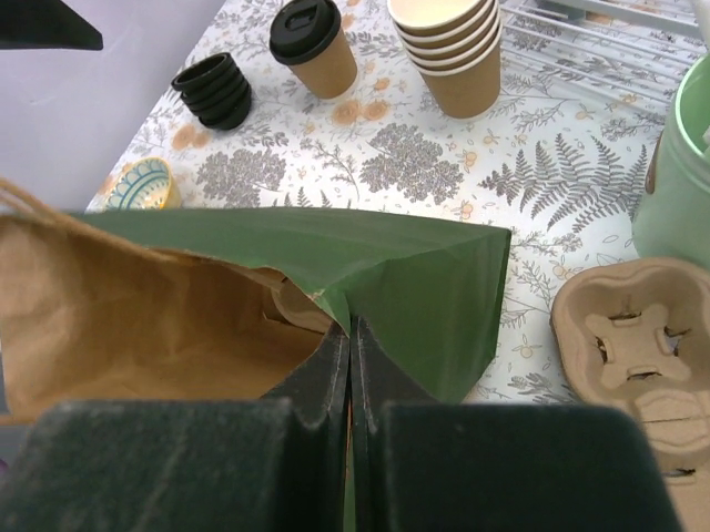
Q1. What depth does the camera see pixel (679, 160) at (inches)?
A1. That's 9.3 inches.

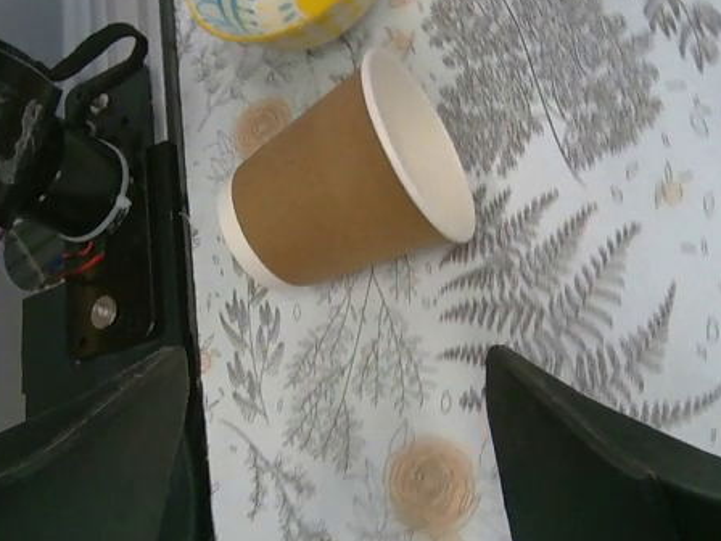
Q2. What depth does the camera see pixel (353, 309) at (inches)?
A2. That's 12.2 inches.

